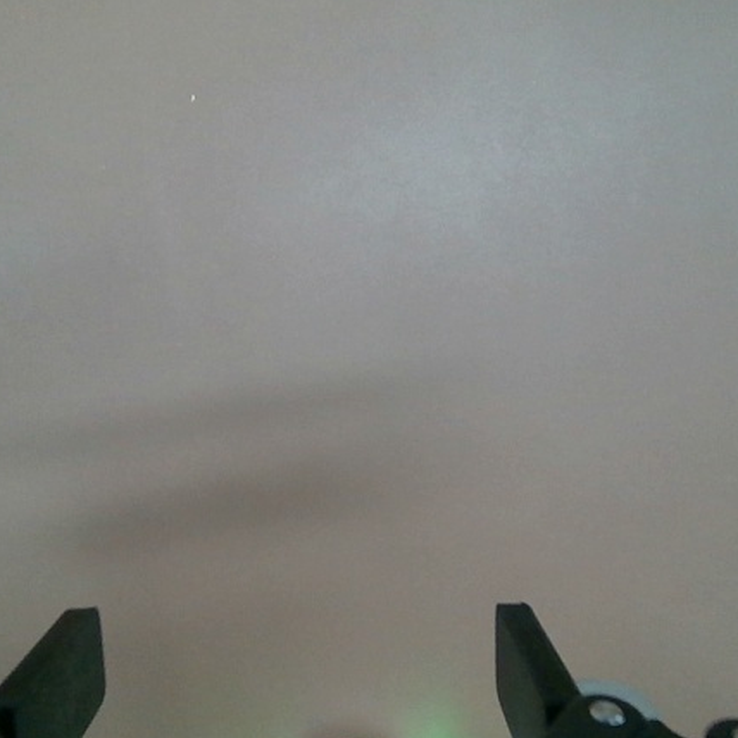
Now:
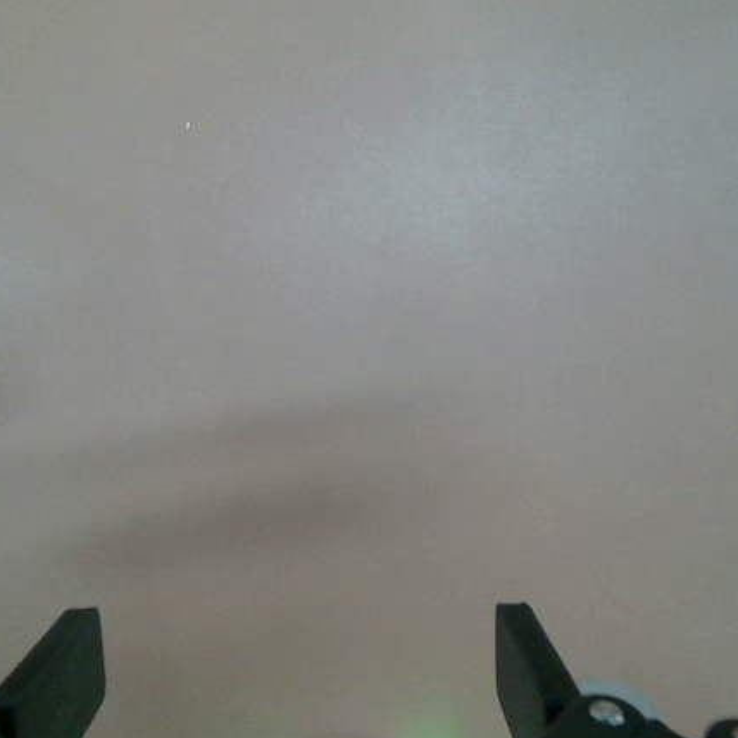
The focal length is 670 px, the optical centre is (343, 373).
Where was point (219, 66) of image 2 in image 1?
[226, 36]
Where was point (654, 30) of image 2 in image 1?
[678, 4]
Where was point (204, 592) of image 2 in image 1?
[205, 577]
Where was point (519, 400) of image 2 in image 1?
[529, 387]
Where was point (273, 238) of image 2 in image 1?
[279, 217]
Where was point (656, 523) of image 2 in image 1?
[665, 513]
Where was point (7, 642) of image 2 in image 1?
[6, 624]
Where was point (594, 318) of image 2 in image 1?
[607, 303]
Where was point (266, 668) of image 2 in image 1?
[267, 653]
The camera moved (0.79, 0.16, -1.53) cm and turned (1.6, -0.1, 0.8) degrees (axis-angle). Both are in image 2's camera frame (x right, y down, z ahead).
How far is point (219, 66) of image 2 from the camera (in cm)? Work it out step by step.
Match in image 1: (226, 36)
Lens distortion: small
With the camera's turn undone = (226, 36) rotated by (-1.6, 0.1, -0.8) degrees = (224, 61)
Parallax in x = 224 − 219 = 5 px, too small to triangulate
Depth by eye ≈ 63.1 cm
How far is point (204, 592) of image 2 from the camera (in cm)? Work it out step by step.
Match in image 1: (205, 577)
Lens distortion: small
With the camera's turn undone = (205, 577) rotated by (-1.6, 0.1, -0.8) degrees = (208, 599)
Parallax in y = 599 − 592 = 7 px, too small to triangulate
Depth by eye ≈ 70.6 cm
